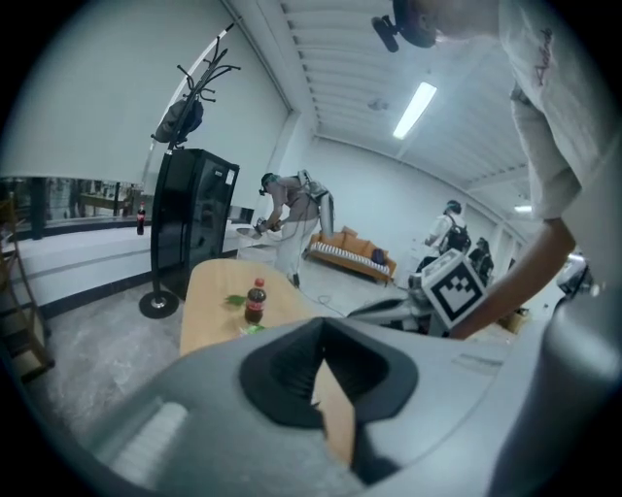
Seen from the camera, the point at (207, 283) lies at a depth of 0.550 meters.
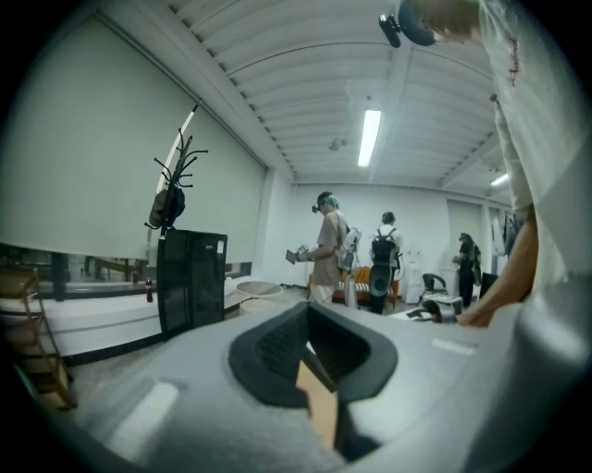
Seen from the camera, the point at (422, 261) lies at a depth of 2.432 meters.
